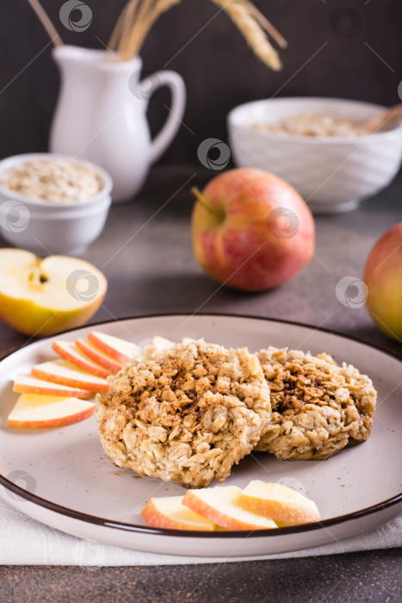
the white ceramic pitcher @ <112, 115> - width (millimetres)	110
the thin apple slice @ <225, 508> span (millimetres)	42
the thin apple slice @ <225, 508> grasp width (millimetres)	19
